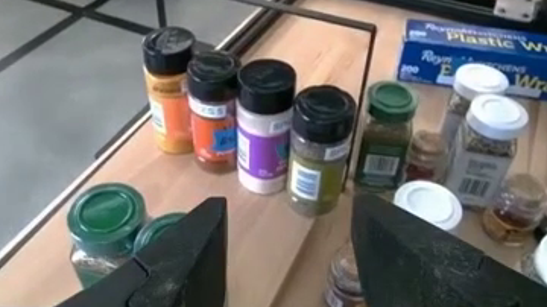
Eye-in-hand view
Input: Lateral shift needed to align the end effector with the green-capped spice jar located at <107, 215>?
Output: Just about 86 millimetres to the left.
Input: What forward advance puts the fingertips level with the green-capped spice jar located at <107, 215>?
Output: Approx. 148 millimetres.
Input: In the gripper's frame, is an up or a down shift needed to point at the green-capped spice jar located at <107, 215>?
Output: The gripper should go down.
